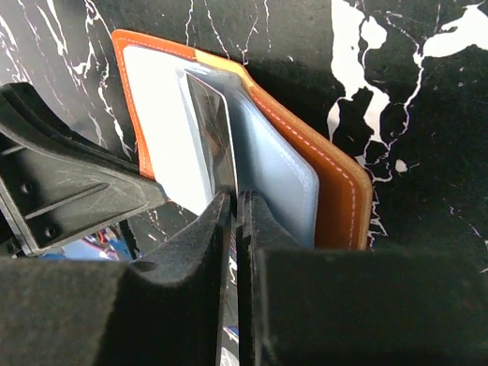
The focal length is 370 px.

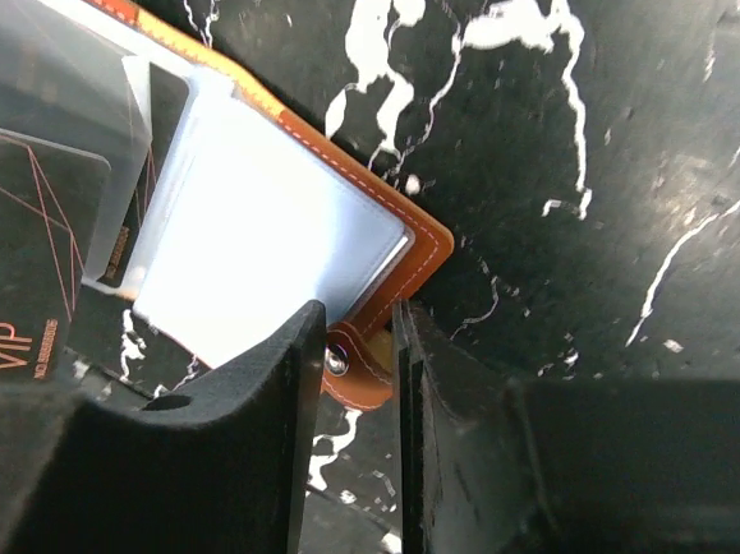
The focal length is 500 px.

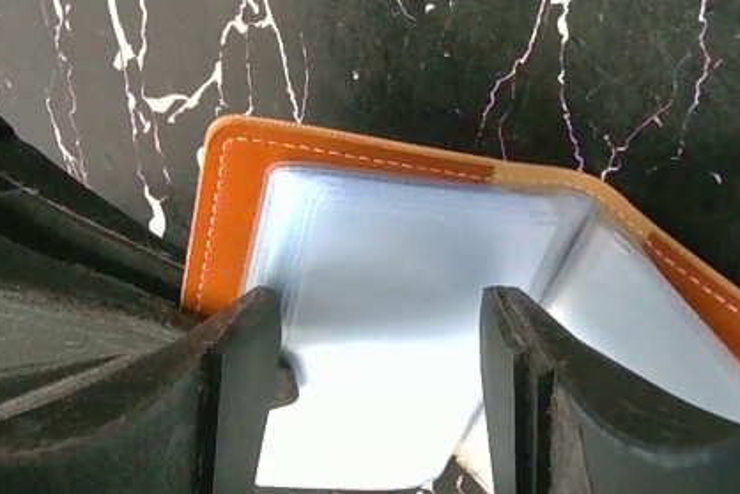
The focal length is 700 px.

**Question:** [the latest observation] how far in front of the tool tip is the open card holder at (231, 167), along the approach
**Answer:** 0.012 metres.

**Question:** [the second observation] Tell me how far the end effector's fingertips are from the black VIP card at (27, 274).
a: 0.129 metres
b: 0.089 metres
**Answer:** b

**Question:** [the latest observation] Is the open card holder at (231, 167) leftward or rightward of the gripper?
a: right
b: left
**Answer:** b

